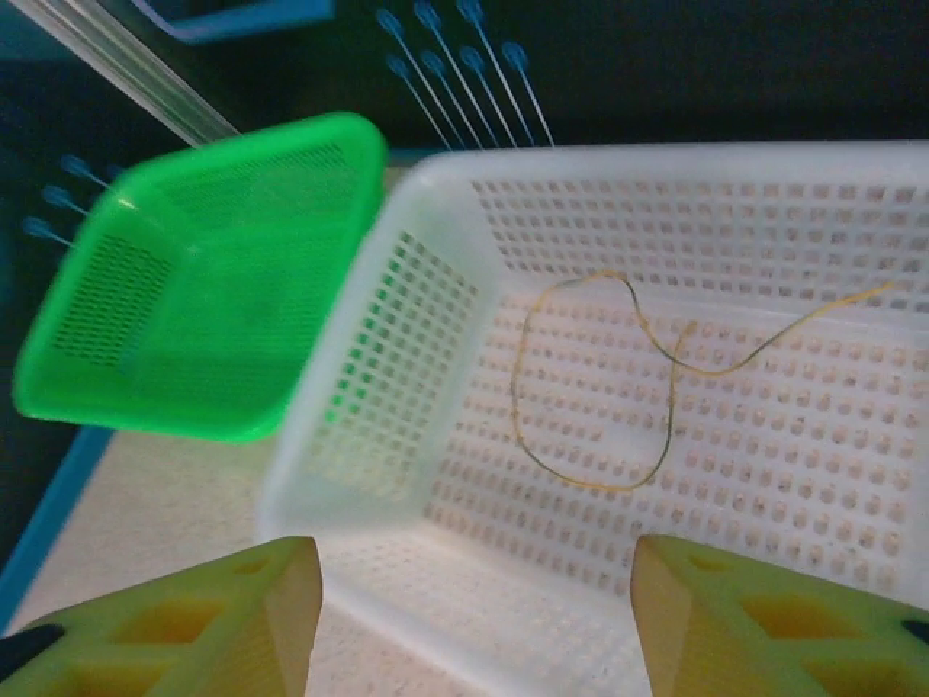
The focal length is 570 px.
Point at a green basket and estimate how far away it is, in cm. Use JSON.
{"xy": [192, 296], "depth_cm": 60.3}
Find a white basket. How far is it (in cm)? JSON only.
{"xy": [485, 562], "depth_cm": 34.7}
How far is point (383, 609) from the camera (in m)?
0.26
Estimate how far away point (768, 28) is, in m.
0.31
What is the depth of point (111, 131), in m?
0.59
